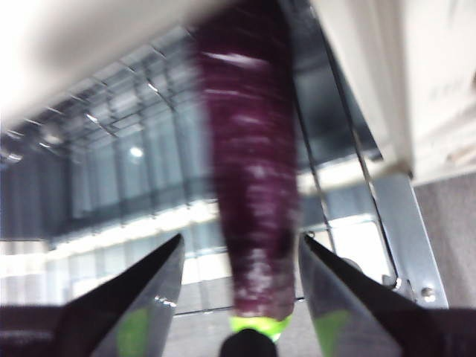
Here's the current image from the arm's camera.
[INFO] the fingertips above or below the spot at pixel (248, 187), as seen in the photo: below
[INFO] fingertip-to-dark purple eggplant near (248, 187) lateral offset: right: 0.002 m
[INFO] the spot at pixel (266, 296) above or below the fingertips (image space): below
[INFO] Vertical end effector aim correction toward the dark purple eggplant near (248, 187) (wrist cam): up
